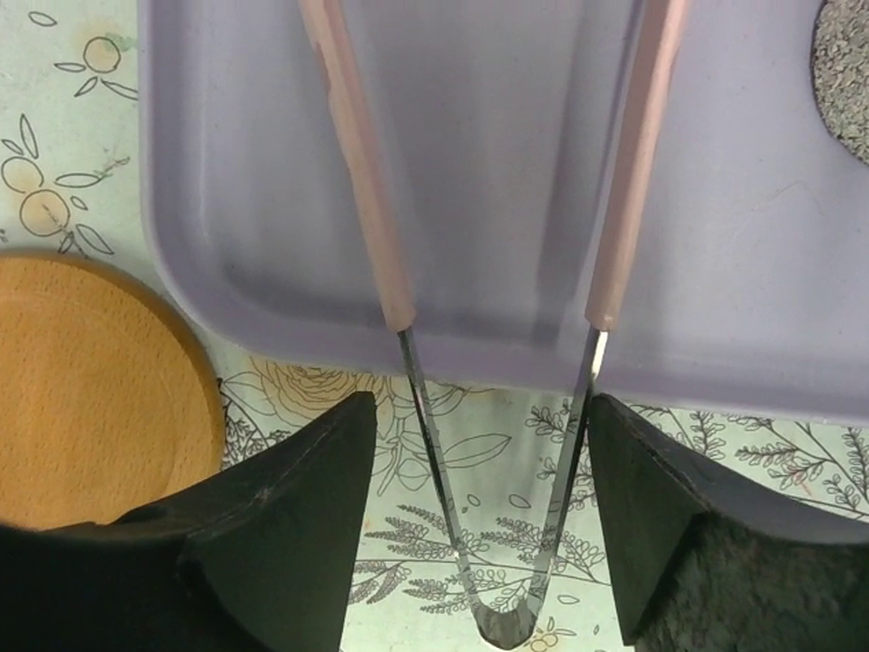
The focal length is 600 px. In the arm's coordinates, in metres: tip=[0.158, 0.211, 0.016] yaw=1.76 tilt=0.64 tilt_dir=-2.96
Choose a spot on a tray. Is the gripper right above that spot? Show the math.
Tray: pixel (840, 298)
Spot straight below the gripper: (481, 392)
Offset right in the image ≈ 0.095 m
Offset up in the image ≈ 0.026 m
Image right, in the arm's axes = (cos(yaw), sin(yaw)) = (cos(1.76), sin(1.76)) = (-0.188, 0.982)
Image up, in the arm's axes = (-sin(yaw), cos(yaw)) = (-0.982, -0.188)
Move = offset right × image right + offset up × image up = 0.095 × (-0.188, 0.982) + 0.026 × (-0.982, -0.188) = (-0.043, 0.088) m
Goal = tip + move = (0.158, 0.211) + (-0.043, 0.088) = (0.115, 0.299) m
Distance to move = √((-0.043)² + 0.088²) = 0.098 m
Lined up (within 0.02 m)? 0.098 ≥ 0.02, so no
